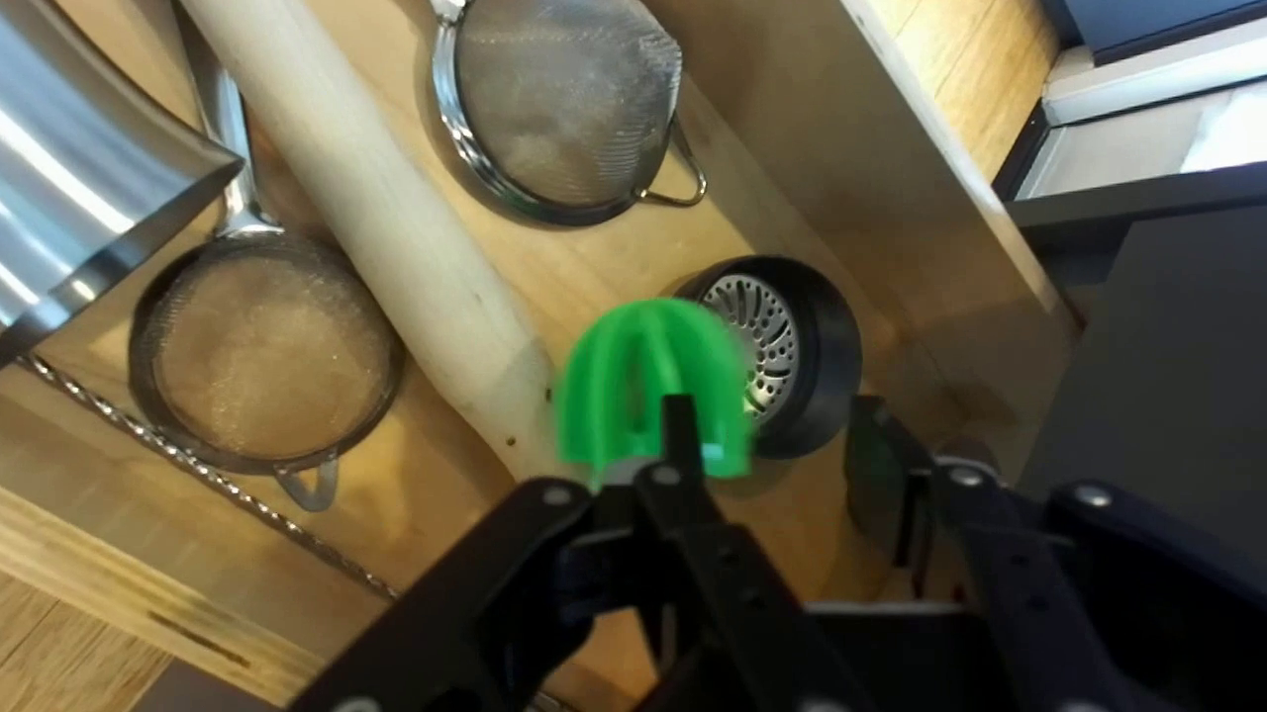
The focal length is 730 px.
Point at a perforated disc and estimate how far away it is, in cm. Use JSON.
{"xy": [778, 346], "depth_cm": 31.6}
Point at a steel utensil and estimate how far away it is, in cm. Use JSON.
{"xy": [89, 168], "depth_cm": 14.4}
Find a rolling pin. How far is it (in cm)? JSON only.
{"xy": [397, 208], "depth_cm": 21.1}
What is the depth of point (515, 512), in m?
0.11
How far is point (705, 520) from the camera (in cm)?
10.7
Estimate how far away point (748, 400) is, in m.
0.31
